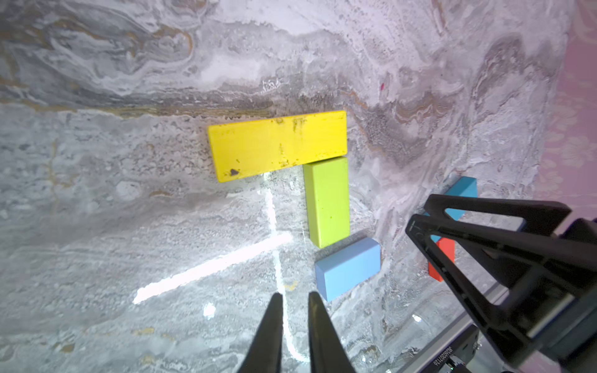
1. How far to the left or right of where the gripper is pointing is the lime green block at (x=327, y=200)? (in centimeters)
2.3 cm to the right, approximately.
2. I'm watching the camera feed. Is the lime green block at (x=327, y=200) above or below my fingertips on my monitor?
The lime green block at (x=327, y=200) appears above the fingertips in the 2D image.
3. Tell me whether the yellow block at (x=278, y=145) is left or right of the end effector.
The yellow block at (x=278, y=145)? left.
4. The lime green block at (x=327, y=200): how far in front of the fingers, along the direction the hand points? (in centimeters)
About 6.6 cm.
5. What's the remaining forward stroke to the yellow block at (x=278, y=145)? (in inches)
Something like 2.3 in.
